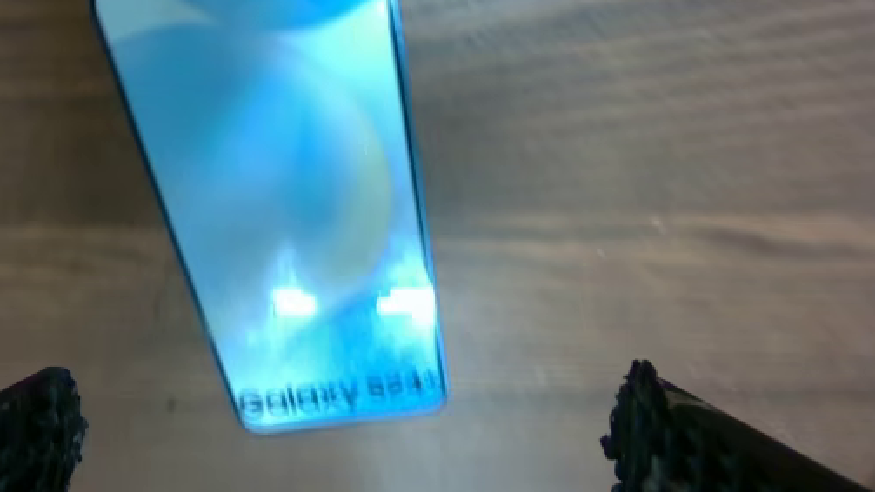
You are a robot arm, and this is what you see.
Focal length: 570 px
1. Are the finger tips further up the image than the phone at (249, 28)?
no
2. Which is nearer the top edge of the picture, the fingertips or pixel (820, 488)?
the fingertips
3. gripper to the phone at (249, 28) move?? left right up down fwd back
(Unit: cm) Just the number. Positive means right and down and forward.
[-2.6, -4.9, 7.1]
